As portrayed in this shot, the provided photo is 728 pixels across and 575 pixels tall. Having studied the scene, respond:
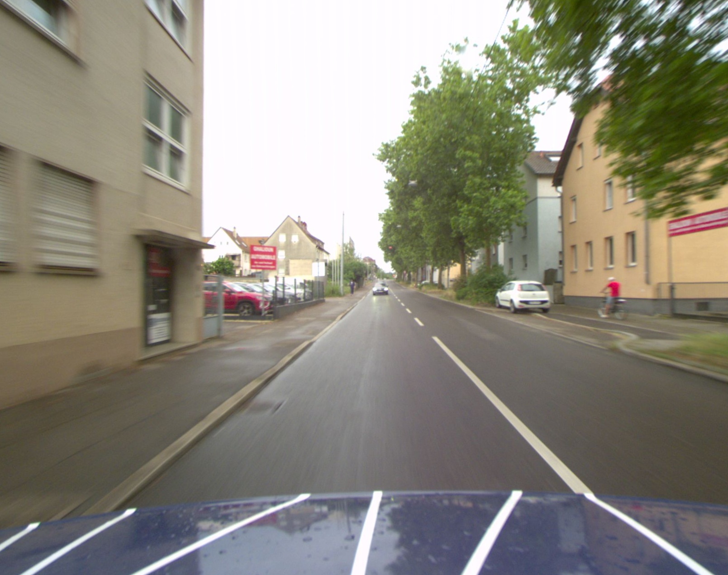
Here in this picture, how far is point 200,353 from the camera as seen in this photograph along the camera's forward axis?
31.5ft

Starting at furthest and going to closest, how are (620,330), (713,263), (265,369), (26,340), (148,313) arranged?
1. (713,263)
2. (620,330)
3. (148,313)
4. (265,369)
5. (26,340)

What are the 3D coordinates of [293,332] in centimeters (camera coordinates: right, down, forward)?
(-235, 153, 1411)

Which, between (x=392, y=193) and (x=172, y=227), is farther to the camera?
(x=392, y=193)

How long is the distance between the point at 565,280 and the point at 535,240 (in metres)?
6.03

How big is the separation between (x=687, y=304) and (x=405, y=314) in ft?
39.9

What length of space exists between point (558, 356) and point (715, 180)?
13.5ft

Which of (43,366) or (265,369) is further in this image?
(265,369)

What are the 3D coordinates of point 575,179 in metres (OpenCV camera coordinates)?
(12.78, -6.49, 24.23)

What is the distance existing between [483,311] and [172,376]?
638 inches

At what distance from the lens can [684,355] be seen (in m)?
7.03

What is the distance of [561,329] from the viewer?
1352 centimetres

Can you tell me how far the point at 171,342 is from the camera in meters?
9.61

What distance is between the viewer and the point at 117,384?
22.1ft

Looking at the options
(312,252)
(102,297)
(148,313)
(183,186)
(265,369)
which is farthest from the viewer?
(312,252)

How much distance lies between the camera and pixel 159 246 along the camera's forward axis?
779 centimetres

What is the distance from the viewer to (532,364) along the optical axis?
25.8ft

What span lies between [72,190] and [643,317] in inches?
809

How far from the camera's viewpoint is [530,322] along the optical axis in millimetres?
15573

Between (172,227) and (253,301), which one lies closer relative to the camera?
(172,227)

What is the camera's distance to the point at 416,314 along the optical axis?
2014cm

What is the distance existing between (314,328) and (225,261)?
56.3m

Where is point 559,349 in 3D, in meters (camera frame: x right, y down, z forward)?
(4.61, 1.44, 9.48)
